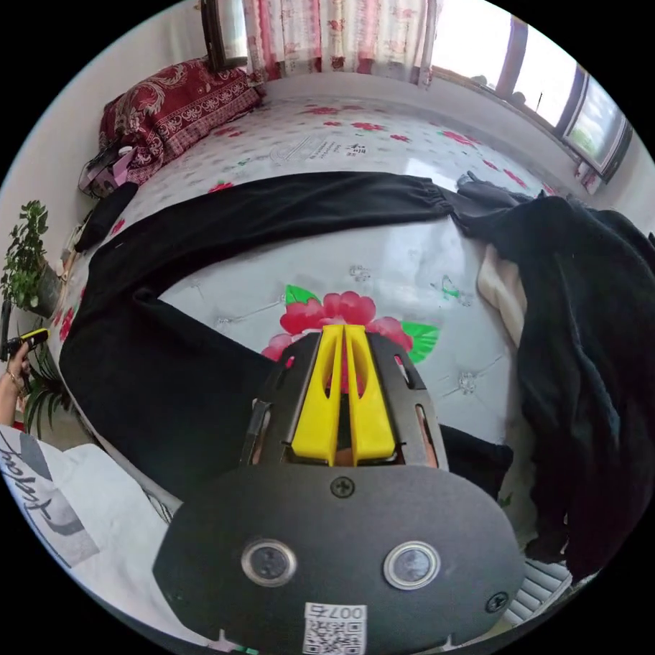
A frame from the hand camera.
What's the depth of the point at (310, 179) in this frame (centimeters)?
approximately 37 cm

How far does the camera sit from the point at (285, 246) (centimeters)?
approximately 31 cm

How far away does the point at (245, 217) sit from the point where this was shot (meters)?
approximately 0.33 m

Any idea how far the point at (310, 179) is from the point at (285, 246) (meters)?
approximately 0.20 m

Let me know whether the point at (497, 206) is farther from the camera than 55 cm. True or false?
false

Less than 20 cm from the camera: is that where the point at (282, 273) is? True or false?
false

